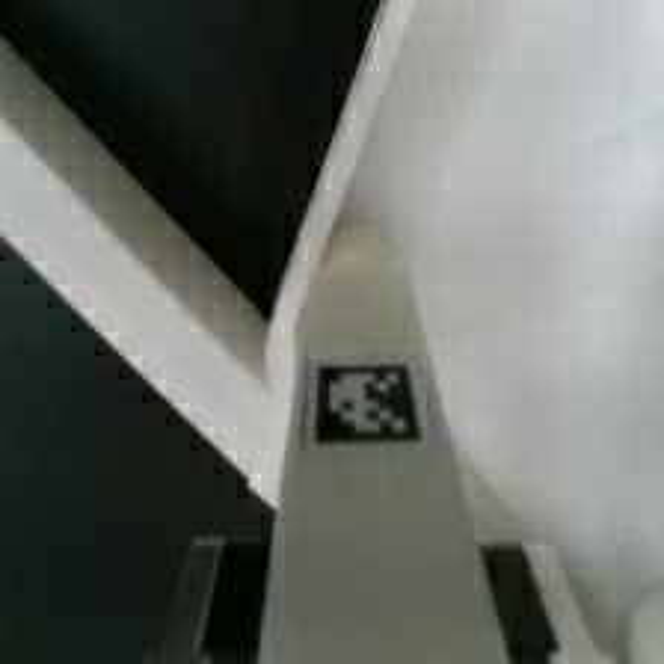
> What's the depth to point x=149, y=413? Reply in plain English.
Close to 0.19 metres.
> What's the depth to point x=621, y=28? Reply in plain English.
Close to 0.16 metres.
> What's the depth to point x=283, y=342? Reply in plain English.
Close to 0.15 metres.
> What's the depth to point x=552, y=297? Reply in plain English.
Close to 0.18 metres.
